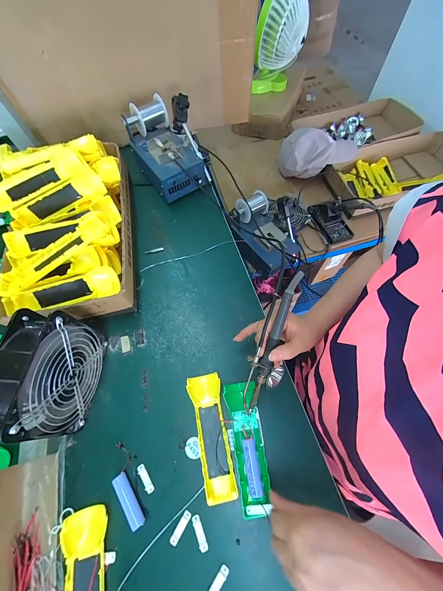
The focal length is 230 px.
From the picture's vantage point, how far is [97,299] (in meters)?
0.375

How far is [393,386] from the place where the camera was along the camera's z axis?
0.720 ft

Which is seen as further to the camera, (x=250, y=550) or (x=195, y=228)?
(x=195, y=228)

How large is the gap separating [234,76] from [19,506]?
0.956m

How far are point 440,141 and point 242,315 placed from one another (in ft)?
3.507

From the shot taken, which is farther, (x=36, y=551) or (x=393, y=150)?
(x=393, y=150)

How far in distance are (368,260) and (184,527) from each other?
1.608 feet

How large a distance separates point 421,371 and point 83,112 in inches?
34.19

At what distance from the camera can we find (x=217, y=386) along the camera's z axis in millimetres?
372

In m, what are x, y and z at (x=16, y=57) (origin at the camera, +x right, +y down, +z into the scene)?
(-0.445, -0.515, 0.498)

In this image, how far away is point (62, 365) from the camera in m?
0.311

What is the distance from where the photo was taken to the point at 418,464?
0.190 m

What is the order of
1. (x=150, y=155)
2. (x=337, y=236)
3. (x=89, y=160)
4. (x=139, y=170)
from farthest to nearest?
(x=337, y=236) → (x=139, y=170) → (x=150, y=155) → (x=89, y=160)

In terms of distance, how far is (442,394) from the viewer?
0.606 ft

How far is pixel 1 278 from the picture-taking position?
0.395 meters

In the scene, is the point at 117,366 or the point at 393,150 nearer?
the point at 117,366

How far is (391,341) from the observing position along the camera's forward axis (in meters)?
0.230

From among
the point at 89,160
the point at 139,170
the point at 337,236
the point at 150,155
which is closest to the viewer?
the point at 89,160

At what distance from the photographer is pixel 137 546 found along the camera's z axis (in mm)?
303

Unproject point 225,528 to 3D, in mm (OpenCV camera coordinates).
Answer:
(5, 314, 310)

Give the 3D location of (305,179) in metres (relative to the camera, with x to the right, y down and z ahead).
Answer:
(0.308, -0.424, 0.837)

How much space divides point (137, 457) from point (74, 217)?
0.432 meters

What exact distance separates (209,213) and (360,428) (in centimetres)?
49.3
